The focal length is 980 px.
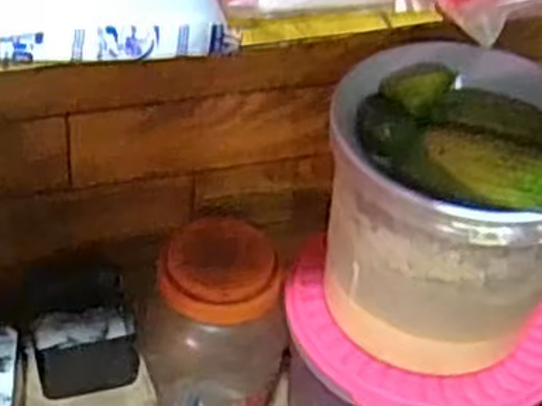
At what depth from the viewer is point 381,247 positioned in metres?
0.62

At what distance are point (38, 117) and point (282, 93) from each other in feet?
0.57

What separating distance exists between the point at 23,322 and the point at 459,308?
333 mm

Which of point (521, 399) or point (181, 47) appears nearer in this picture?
point (181, 47)

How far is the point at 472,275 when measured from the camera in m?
0.61

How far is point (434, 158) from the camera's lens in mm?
614

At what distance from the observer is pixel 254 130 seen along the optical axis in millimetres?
725

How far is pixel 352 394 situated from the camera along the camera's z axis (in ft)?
2.23

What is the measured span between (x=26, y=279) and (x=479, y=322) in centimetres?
33.6

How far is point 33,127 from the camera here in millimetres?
665

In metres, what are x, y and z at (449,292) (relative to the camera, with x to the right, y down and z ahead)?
(0.111, 0.056, 0.617)

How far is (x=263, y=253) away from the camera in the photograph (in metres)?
0.73

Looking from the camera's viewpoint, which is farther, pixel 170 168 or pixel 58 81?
pixel 170 168

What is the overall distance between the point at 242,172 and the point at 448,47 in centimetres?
17.5

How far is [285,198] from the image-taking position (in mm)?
778

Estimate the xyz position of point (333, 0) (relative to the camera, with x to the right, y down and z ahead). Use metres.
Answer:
(0.022, -0.071, 0.352)

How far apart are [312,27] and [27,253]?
43.6 cm

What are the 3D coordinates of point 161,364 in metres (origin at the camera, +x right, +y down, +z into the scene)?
(-0.084, 0.124, 0.743)

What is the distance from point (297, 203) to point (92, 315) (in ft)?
0.60

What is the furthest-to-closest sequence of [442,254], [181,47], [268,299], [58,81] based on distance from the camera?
[268,299] > [58,81] > [442,254] > [181,47]

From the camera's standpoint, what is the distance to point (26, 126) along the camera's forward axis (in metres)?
0.66

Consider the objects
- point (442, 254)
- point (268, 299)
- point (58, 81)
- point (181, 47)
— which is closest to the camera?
point (181, 47)
